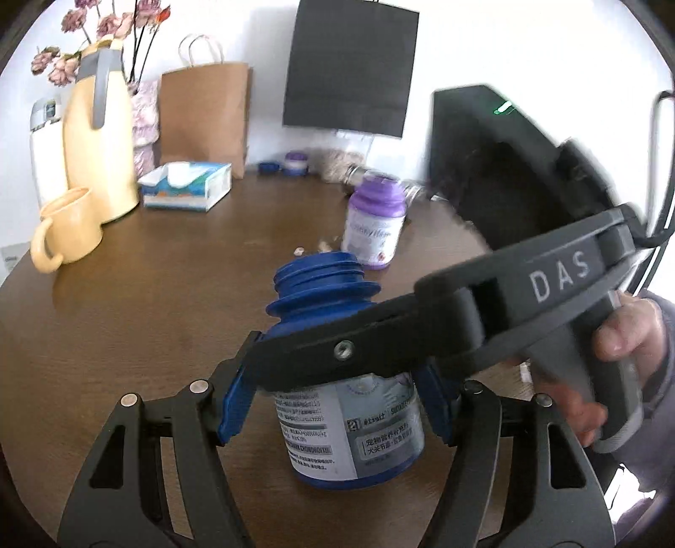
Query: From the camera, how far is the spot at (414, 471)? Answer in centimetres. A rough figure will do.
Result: It's roughly 12 centimetres from the lens.
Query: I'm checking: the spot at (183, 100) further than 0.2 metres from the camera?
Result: yep
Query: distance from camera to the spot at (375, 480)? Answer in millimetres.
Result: The depth is 74 millimetres.
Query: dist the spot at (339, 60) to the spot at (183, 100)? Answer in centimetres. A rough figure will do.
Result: About 33 centimetres.
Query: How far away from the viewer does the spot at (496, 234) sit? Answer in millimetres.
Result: The camera is 106 millimetres from the spot at (496, 234).
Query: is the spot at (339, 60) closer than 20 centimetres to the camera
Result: nope
